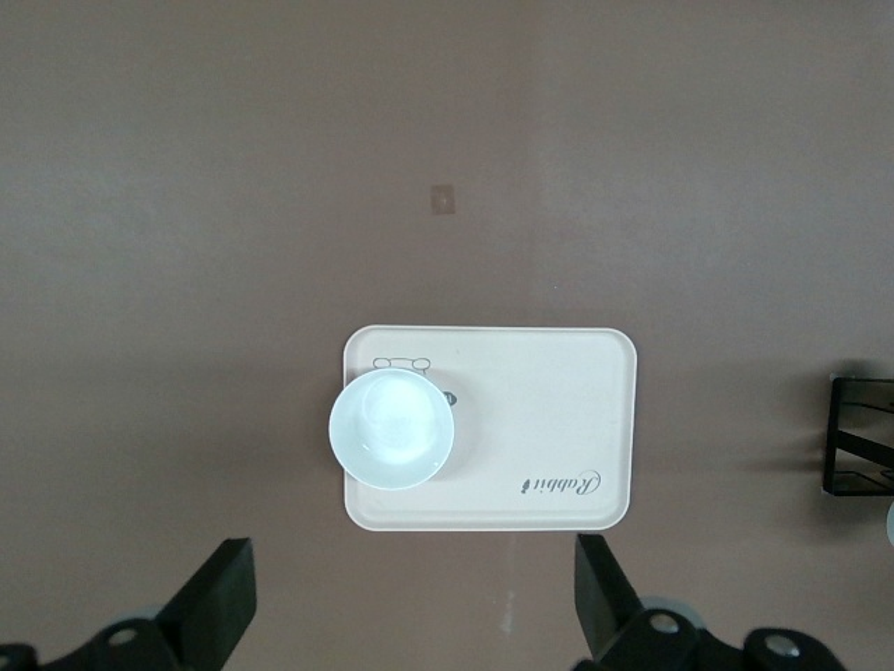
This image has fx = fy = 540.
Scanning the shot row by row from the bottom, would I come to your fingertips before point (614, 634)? no
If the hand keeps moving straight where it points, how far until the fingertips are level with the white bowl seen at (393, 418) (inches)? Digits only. 15.3
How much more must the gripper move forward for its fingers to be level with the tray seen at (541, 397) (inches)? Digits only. 16.1
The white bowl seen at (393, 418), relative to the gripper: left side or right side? left
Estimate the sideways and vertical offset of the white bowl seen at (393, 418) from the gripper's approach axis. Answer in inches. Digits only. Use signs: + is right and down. -2.0, 2.0
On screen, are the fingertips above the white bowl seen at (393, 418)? no
